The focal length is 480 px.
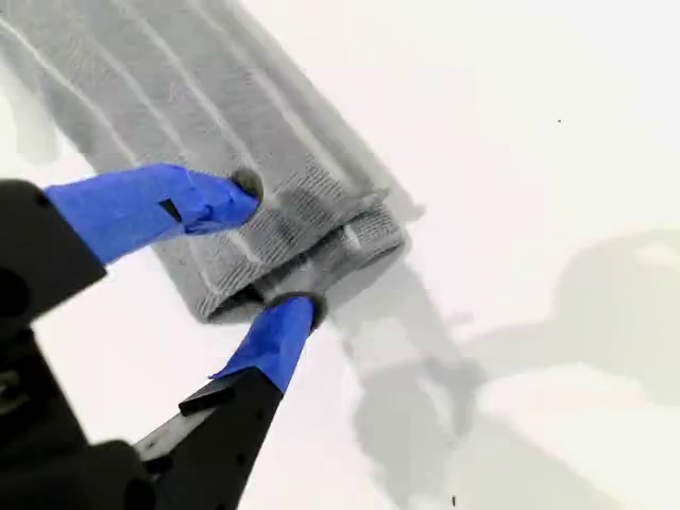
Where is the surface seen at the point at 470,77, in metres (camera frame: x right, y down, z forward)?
(0.043, -0.060, 0.164)

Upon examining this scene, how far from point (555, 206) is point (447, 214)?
37 millimetres

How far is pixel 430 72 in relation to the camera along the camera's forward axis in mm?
168

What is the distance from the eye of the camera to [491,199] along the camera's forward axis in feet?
0.569

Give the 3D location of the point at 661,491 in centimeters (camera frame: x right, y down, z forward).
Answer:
(11.0, 8.2, 16.6)

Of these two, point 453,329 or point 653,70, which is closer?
point 653,70

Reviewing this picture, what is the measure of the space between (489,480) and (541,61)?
159 millimetres

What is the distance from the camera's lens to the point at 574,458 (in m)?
0.179

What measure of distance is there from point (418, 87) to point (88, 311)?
21.9cm

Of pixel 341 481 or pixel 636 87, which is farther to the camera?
pixel 341 481

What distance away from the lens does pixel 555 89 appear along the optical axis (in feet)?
0.508

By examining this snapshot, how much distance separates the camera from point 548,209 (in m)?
0.167

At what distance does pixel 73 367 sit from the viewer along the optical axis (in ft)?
0.961

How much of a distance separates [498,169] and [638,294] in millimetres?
62

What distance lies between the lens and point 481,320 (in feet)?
0.609

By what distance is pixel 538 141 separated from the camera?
0.162 meters

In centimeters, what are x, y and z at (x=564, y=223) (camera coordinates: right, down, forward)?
(7.6, -1.1, 16.6)

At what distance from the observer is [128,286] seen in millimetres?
255

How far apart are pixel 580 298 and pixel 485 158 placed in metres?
0.059

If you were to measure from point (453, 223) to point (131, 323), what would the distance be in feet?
0.597
